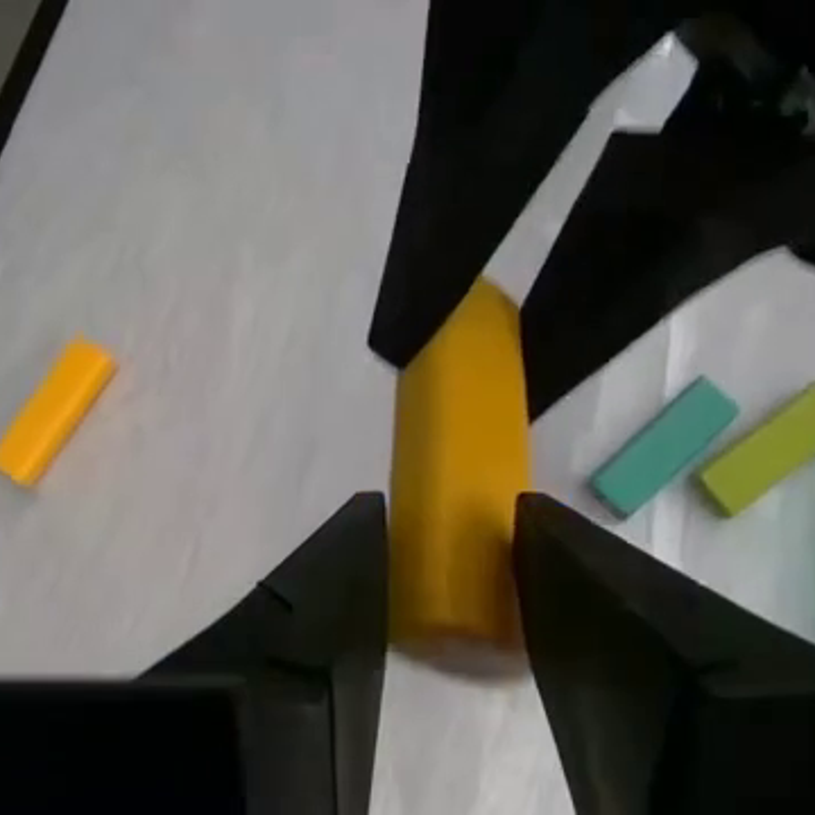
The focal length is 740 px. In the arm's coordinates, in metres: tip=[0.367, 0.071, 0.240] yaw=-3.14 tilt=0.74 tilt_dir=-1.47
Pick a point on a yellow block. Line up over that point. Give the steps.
Yellow block: at (460, 422)
Going straight down, the gripper lands at: (439, 534)
Gap right in the image ≈ 0.004 m
Gap up in the image ≈ 0.019 m
Image right, in the arm's axes = (cos(yaw), sin(yaw)) = (cos(-3.14), sin(-3.14)) = (-1.000, -0.002)
Image up, in the arm's axes = (-sin(yaw), cos(yaw)) = (0.002, -1.000)
Move = gap right · image right + gap up · image up = 0.004 · (-1.000, -0.002) + 0.019 · (0.002, -1.000) = (-0.004, -0.019) m
Target = tip + move = (0.367, 0.071) + (-0.004, -0.019) = (0.363, 0.052) m
Length of the move = √((-0.004)² + (-0.019)²) = 0.019 m
Lined up to begin with (within 0.02 m)? 0.019 < 0.02, so yes
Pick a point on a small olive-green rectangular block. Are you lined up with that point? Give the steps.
Small olive-green rectangular block: at (813, 419)
Going straight down, the gripper lands at: (439, 534)
Gap right in the image ≈ 0.172 m
Gap up in the image ≈ 0.095 m
Image right, in the arm's axes = (cos(yaw), sin(yaw)) = (cos(-3.14), sin(-3.14)) = (-1.000, -0.002)
Image up, in the arm's axes = (-sin(yaw), cos(yaw)) = (0.002, -1.000)
Move = gap right · image right + gap up · image up = 0.172 · (-1.000, -0.002) + 0.095 · (0.002, -1.000) = (-0.172, -0.095) m
Target = tip + move = (0.367, 0.071) + (-0.172, -0.095) = (0.195, -0.024) m
Length of the move = √((-0.172)² + (-0.095)²) = 0.196 m
Lined up (within 0.02 m)? 0.196 ≥ 0.02, so no
